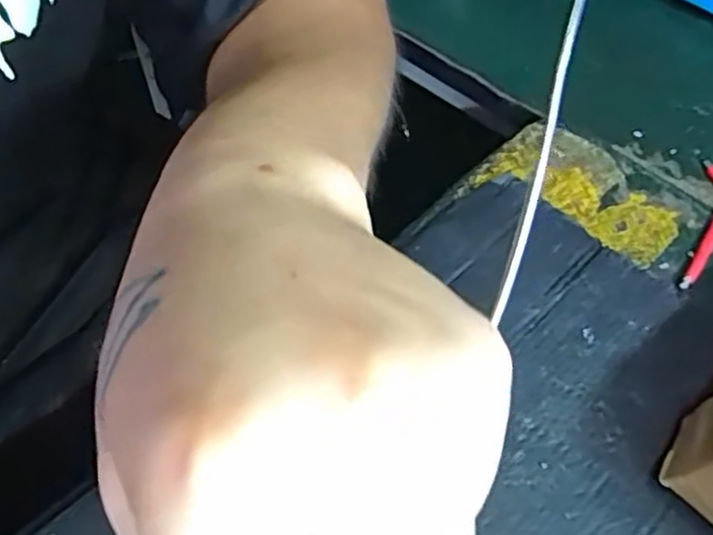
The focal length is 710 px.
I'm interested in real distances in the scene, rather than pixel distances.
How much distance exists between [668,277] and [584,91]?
0.446 ft

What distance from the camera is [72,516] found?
9.51 inches

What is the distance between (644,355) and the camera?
1.006 ft

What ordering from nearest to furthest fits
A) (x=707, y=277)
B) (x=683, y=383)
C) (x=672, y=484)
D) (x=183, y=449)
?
(x=183, y=449) < (x=672, y=484) < (x=683, y=383) < (x=707, y=277)

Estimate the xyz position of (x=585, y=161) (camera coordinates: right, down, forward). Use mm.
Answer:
(120, -56, 381)

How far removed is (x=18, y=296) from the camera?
0.335 meters

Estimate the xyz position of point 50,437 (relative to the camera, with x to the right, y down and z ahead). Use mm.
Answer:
(-149, 83, 335)

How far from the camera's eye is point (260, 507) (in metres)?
0.108

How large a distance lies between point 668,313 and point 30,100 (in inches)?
11.37

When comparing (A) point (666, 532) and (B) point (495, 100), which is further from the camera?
(B) point (495, 100)

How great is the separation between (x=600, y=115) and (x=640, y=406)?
18.9 cm

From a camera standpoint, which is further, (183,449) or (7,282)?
(7,282)

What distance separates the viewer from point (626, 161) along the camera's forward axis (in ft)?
1.257

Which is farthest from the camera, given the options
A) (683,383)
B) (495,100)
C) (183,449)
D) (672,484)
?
(495,100)

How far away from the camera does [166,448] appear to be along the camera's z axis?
0.348 ft

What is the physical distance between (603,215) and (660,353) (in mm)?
80

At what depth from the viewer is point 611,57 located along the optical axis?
17.63 inches

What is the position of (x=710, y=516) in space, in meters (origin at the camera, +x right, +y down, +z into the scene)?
(0.119, 0.084, 0.248)

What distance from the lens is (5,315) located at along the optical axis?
33.1 cm

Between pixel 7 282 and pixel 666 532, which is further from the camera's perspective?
pixel 7 282

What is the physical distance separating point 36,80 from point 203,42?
0.228 ft

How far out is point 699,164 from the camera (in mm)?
390
